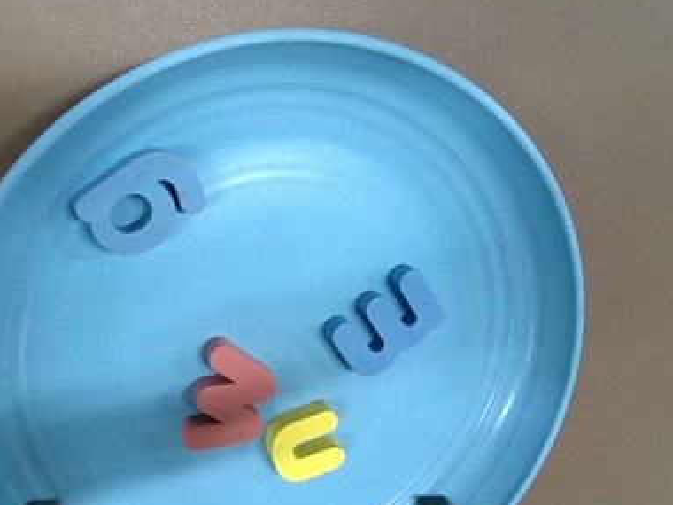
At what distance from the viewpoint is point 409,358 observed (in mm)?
236

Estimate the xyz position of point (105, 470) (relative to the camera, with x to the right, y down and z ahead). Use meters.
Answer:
(-0.072, 0.068, 0.206)

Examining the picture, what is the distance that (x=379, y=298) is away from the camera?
222mm

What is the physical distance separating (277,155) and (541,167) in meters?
0.079

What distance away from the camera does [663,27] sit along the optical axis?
245mm

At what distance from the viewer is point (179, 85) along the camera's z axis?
6.94 inches

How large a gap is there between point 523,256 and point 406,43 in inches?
3.11

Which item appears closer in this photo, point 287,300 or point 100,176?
point 100,176

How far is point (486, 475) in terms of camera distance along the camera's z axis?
24.6 cm

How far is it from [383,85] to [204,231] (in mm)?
67

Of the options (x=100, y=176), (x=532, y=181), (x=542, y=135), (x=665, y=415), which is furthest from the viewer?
(x=665, y=415)

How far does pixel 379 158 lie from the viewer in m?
0.214

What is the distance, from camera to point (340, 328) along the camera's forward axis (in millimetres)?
219

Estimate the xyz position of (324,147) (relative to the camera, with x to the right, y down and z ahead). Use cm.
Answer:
(-0.4, -3.1, 20.7)

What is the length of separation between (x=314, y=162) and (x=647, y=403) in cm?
18.0

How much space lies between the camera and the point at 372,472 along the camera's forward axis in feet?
0.792

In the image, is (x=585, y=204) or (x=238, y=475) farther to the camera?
(x=585, y=204)

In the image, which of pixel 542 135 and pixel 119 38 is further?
pixel 542 135

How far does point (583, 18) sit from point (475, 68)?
42 millimetres

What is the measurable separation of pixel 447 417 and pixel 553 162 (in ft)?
0.316

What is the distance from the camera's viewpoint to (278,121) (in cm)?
19.8

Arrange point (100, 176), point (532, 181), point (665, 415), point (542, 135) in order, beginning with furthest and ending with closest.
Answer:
1. point (665, 415)
2. point (542, 135)
3. point (532, 181)
4. point (100, 176)

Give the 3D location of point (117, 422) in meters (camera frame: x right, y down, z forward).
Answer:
(-0.067, 0.052, 0.204)
